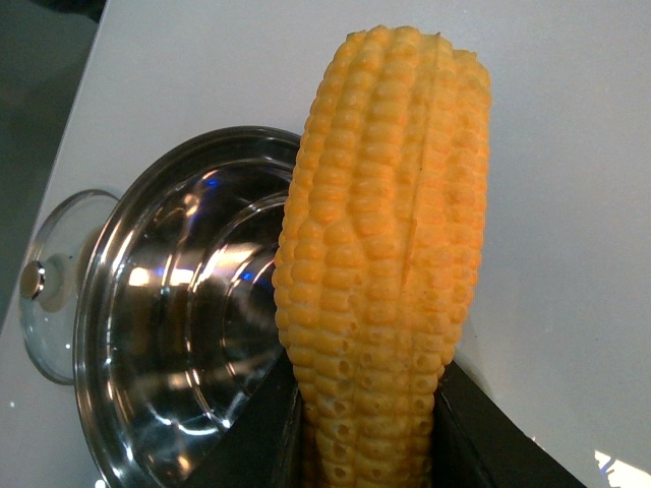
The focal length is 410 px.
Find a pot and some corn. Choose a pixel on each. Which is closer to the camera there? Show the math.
Pot: at (112, 427), depth ≈ 27.7 cm
Corn: at (381, 254), depth ≈ 7.0 cm
Depths: 7.0 < 27.7
Answer: corn
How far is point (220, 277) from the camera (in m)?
0.349
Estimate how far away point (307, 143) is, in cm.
8.4
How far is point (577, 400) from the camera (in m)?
0.259
